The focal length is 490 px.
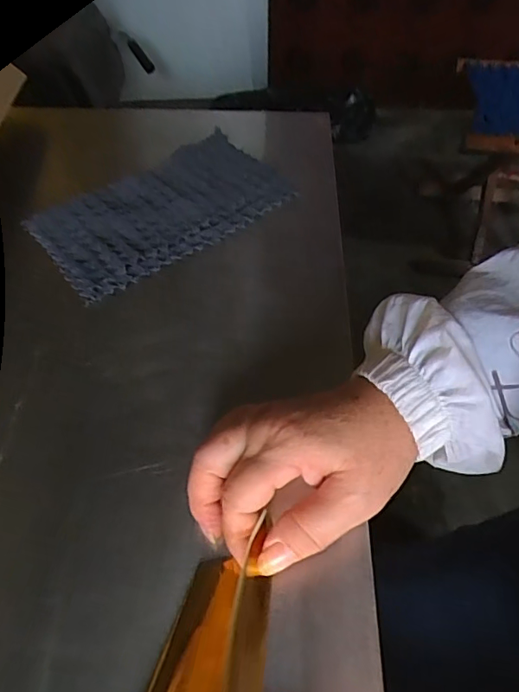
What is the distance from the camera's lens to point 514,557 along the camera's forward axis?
0.303 meters

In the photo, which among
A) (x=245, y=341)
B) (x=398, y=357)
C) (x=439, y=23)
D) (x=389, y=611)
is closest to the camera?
(x=398, y=357)

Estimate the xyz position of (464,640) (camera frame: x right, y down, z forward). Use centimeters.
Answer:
(11.2, 16.2, 27.0)

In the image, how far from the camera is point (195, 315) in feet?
1.149

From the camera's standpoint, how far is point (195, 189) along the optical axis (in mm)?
414

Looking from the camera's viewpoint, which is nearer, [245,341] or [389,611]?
[389,611]

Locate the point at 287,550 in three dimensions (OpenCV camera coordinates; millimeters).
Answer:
(13, 96, 231)

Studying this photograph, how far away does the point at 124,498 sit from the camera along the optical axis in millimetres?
277

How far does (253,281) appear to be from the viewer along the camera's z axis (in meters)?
0.372

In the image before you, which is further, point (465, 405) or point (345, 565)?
point (345, 565)

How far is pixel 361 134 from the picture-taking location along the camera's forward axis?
103.2cm

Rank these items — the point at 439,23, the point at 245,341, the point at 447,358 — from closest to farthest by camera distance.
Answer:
1. the point at 447,358
2. the point at 245,341
3. the point at 439,23

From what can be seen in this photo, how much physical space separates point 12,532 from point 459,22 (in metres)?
1.024

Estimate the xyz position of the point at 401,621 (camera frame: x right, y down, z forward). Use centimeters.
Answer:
(8.0, 15.6, 27.8)

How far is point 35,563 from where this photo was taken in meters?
0.257

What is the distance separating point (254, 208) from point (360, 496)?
261mm

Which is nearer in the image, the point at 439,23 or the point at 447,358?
the point at 447,358

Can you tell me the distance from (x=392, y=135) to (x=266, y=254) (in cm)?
80.1

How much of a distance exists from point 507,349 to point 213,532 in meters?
0.173

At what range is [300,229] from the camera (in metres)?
0.407

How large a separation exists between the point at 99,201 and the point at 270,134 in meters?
0.164

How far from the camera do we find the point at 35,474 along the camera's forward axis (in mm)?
282

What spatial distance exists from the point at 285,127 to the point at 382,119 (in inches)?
26.44
